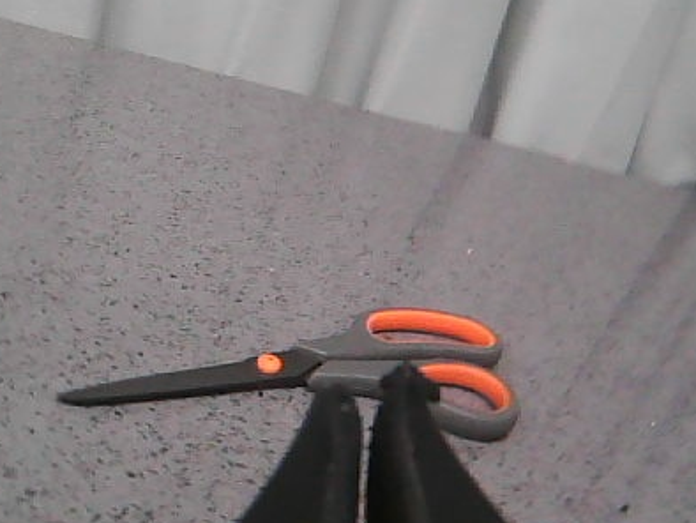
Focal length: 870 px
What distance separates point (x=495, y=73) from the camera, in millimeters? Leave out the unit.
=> 689
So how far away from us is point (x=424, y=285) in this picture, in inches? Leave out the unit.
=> 18.4
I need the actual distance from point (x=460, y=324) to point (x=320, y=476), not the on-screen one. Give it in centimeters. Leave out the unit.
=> 34.0
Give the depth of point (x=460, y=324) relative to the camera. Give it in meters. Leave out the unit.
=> 0.425
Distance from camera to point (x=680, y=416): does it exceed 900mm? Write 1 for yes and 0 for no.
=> 0
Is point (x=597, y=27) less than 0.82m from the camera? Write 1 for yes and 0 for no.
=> 1
